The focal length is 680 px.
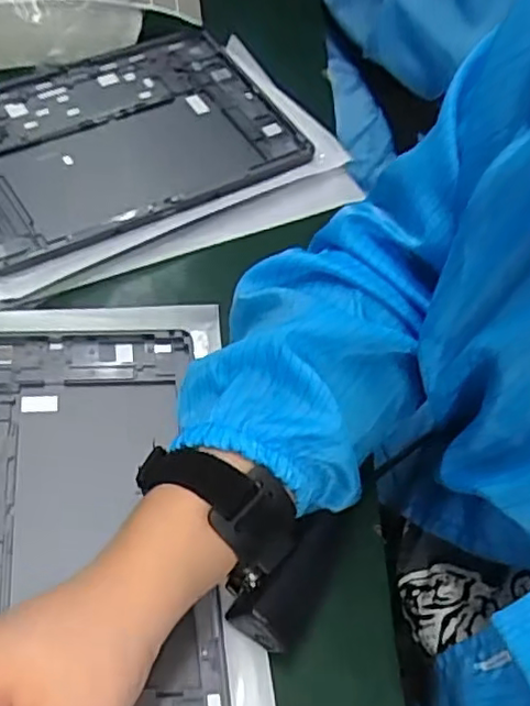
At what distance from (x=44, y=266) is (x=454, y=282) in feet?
0.889

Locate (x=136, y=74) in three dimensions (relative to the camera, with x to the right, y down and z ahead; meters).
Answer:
(-0.104, -0.216, 0.579)

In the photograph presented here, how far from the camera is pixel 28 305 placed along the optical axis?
0.424 metres

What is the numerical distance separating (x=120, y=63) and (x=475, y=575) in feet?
1.552

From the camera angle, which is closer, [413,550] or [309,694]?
[309,694]

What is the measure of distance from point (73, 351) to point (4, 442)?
0.242ft

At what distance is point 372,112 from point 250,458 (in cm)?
63.7

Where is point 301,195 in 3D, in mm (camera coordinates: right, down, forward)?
(24, -110, 528)

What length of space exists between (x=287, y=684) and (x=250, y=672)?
21 millimetres

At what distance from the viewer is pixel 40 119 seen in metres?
0.534

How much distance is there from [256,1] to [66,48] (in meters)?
0.269

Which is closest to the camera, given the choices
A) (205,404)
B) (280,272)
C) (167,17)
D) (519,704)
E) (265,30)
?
(519,704)

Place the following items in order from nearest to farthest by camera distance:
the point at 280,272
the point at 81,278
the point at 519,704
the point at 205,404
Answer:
1. the point at 519,704
2. the point at 205,404
3. the point at 280,272
4. the point at 81,278

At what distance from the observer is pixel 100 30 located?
57.8cm

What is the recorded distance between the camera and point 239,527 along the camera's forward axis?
0.283 meters

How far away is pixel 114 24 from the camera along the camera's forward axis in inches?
22.91

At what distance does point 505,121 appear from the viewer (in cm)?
29.5

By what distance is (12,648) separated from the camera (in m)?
0.226

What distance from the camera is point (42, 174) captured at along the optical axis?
1.625 feet

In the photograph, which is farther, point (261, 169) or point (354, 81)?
point (354, 81)

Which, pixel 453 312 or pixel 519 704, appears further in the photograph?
pixel 453 312

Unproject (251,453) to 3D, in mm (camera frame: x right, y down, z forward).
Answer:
(-6, 45, 297)

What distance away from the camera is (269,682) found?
30.8 cm
